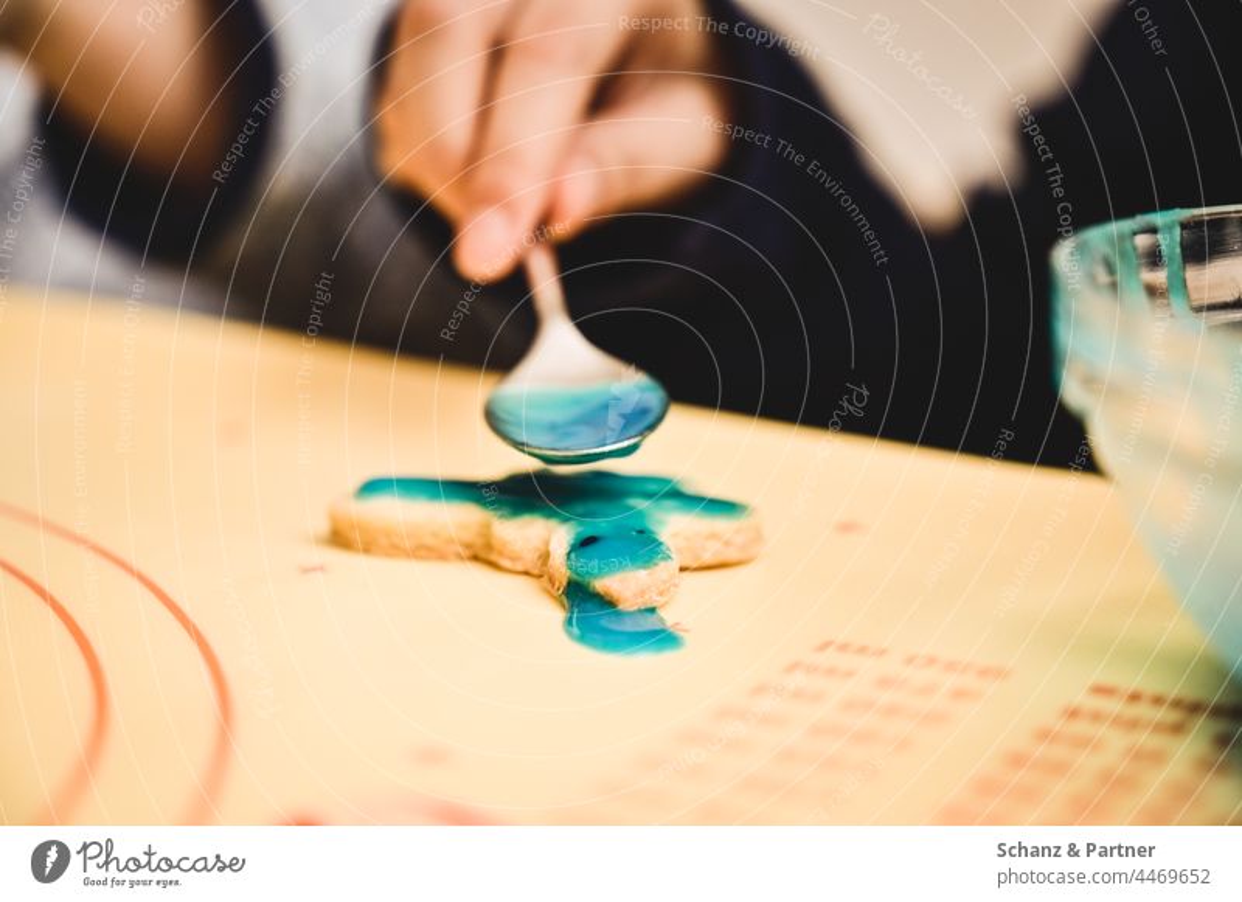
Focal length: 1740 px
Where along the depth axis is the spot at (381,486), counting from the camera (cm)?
29.9 cm

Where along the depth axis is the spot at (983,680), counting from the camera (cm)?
30.6 cm

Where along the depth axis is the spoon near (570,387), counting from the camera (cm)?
30.0 cm

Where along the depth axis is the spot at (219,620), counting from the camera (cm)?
29.5 cm

